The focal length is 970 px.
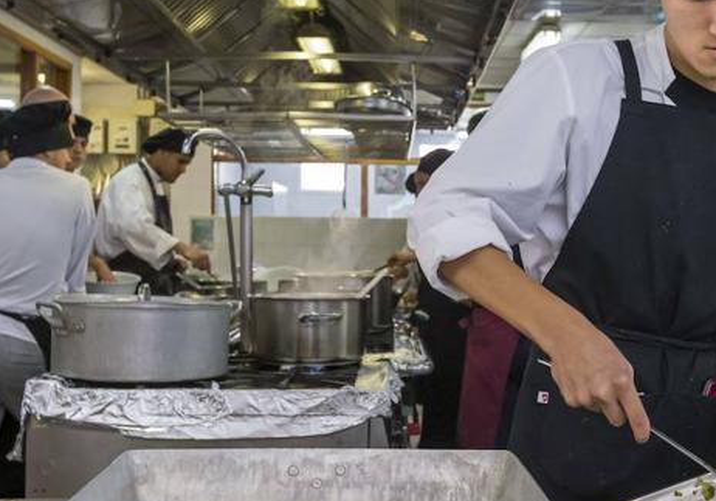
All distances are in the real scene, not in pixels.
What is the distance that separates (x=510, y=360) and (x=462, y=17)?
1313 millimetres

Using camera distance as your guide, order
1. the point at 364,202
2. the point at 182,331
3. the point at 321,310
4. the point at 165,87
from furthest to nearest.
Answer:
the point at 364,202 > the point at 165,87 > the point at 321,310 > the point at 182,331

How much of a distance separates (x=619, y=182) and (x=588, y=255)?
12 centimetres

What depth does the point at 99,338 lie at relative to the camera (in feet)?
7.13

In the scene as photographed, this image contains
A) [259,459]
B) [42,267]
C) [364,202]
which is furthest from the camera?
[364,202]

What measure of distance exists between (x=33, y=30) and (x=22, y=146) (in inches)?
176

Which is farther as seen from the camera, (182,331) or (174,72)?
(174,72)

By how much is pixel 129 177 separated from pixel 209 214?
338 cm

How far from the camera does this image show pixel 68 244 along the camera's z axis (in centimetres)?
356

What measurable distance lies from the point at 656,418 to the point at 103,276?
3.99m

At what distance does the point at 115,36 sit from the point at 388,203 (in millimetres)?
7991

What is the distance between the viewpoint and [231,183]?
2.95 meters

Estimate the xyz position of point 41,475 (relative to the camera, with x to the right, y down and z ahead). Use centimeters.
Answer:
(-74, 52, 228)

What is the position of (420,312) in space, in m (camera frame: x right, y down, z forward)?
(0.30, 0.29, 4.59)

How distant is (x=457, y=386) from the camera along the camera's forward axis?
4.78m

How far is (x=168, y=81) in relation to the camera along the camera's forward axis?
425 centimetres

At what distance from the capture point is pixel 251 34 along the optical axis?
413 cm

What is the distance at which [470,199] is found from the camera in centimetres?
140

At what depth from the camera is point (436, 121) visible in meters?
5.68

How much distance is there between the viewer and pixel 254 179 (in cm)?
291

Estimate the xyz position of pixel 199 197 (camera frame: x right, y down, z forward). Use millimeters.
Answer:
(-1415, -469, 8730)

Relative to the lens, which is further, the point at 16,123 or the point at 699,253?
the point at 16,123
